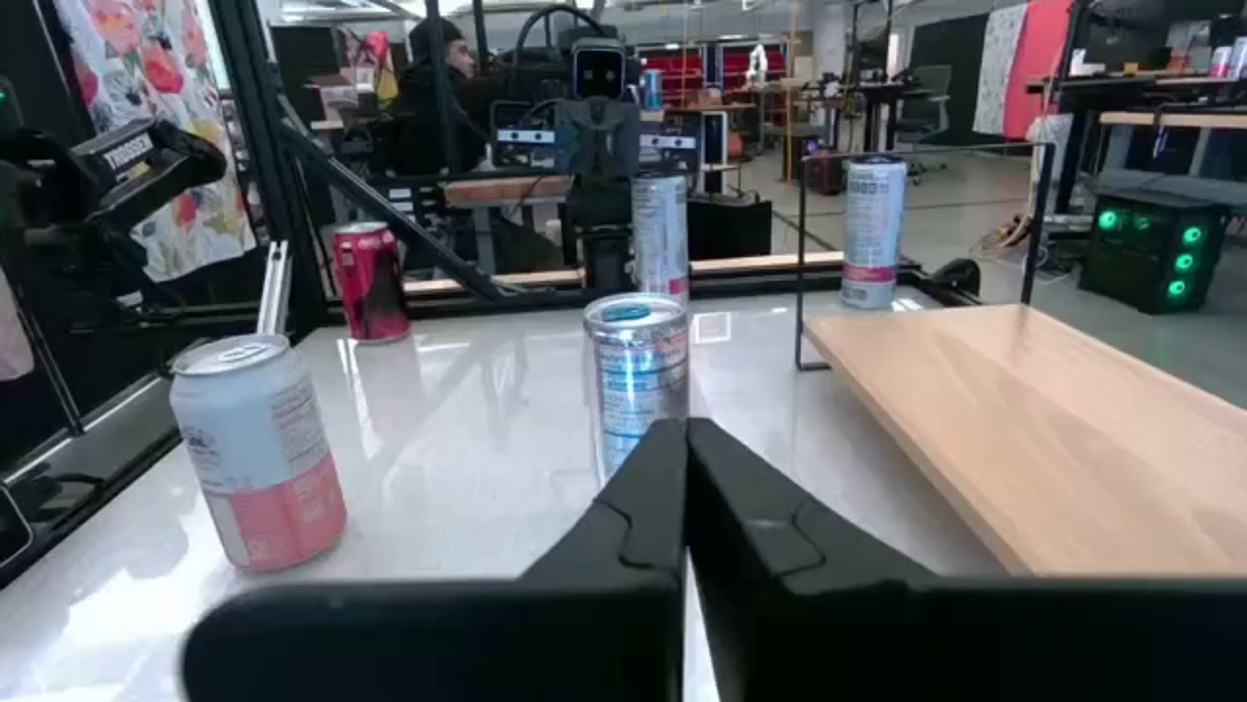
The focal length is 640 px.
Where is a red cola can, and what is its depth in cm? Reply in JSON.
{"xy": [365, 246], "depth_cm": 64.7}
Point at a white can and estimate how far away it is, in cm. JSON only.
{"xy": [877, 172], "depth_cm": 62.1}
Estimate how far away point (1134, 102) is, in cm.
342.9
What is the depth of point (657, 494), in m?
0.077
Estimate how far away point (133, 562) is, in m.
0.366
